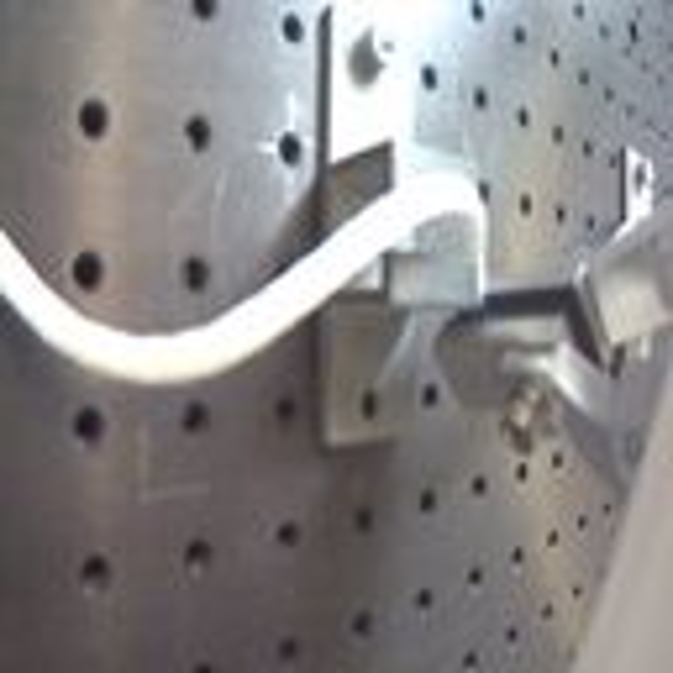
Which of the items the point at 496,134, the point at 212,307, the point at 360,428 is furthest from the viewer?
the point at 496,134

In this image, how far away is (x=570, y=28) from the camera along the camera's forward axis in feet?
0.679

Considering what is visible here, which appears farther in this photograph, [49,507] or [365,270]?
[365,270]

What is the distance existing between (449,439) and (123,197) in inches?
4.21

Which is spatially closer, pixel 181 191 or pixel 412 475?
pixel 181 191

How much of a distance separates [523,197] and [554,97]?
39 mm

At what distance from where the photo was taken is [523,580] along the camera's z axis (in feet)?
0.631

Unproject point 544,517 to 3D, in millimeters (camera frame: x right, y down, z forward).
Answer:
(78, 51, 199)

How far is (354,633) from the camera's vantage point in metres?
0.147

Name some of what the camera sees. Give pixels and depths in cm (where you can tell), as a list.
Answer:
- cable (186, 333)
- fixture (433, 281): 12.1 cm

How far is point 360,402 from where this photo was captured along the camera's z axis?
14.0cm

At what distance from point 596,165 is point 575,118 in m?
0.021

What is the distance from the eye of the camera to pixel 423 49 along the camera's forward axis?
155 mm

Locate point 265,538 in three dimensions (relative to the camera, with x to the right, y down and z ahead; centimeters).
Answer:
(-1.8, 3.6, 12.9)

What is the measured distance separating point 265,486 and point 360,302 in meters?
0.039

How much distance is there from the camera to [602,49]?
0.224 meters

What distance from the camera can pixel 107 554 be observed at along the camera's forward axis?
4.17 inches

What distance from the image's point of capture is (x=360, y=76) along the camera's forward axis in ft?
0.450
